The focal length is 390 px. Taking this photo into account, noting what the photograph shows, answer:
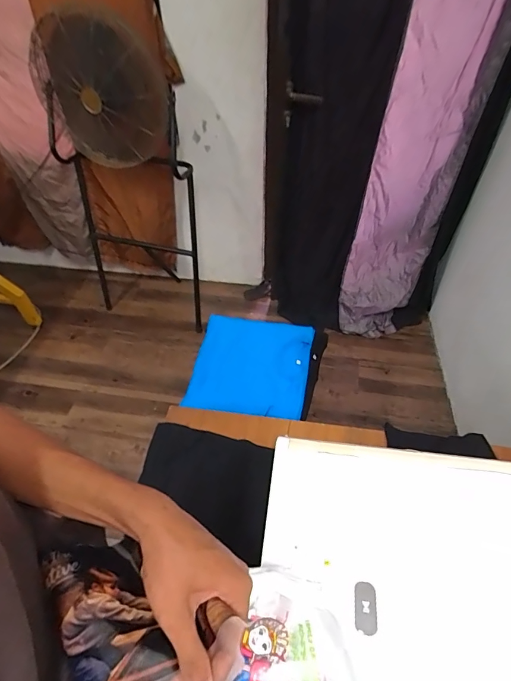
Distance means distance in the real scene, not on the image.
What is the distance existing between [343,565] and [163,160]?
4.946 ft

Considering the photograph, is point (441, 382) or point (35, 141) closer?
point (35, 141)

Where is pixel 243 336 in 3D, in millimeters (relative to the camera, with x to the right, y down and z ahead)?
(-38, -15, 1285)

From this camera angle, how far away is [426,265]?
2.102 metres

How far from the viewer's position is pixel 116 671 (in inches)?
11.06

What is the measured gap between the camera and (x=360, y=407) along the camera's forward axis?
1744mm

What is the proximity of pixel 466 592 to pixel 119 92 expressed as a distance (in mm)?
1627

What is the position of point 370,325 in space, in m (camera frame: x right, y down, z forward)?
(0.607, -0.080, 2.041)

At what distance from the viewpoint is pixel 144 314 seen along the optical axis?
209.5 centimetres

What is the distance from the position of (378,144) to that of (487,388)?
1.248 m

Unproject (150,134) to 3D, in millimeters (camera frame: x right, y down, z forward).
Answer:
(-379, -743, 1396)

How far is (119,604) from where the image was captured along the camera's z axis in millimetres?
320

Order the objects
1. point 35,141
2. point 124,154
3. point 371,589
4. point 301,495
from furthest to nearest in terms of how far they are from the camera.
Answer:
point 35,141 → point 124,154 → point 301,495 → point 371,589

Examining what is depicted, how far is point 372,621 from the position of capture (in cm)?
42.0

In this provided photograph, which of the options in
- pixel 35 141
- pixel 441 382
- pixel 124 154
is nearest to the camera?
pixel 124 154

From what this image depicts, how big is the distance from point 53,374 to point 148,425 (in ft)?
1.936

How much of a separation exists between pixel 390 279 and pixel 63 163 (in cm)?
166.9

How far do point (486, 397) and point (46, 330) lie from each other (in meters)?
2.268

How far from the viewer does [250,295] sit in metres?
2.249

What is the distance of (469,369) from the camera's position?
1942mm

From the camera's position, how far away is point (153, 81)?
128.7cm

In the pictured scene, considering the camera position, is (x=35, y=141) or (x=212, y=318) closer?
(x=212, y=318)
